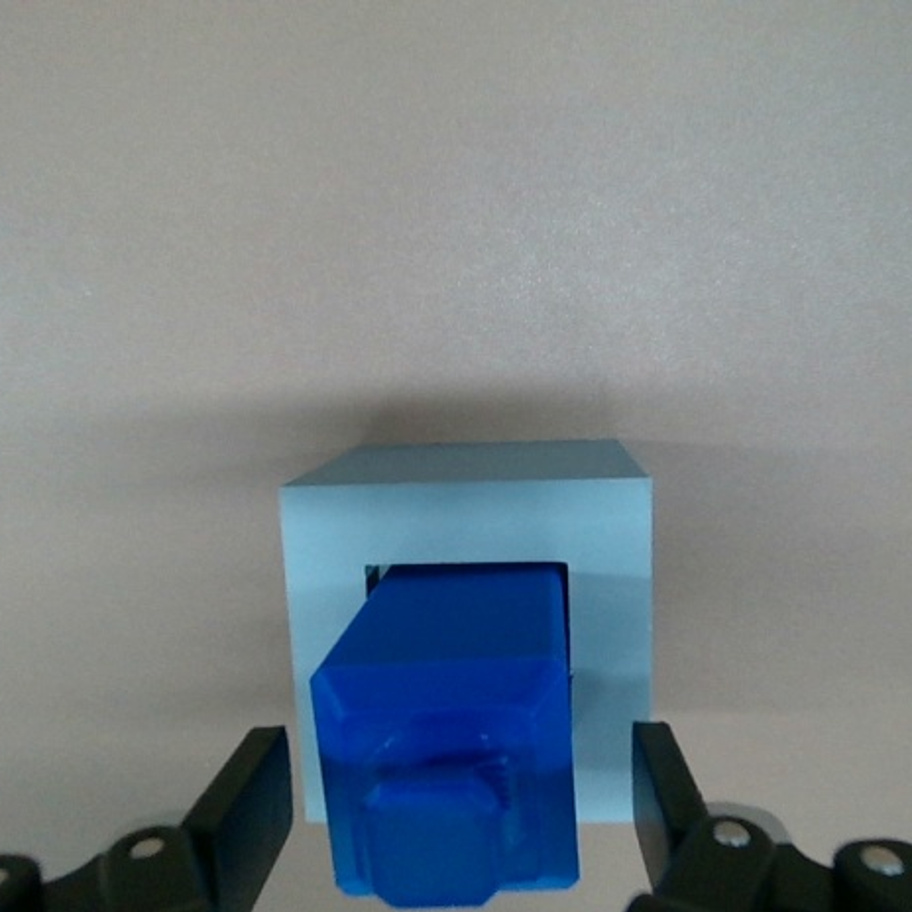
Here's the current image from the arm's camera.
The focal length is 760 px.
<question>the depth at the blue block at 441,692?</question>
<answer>13.1 cm.</answer>
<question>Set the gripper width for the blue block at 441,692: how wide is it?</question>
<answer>4.4 cm.</answer>
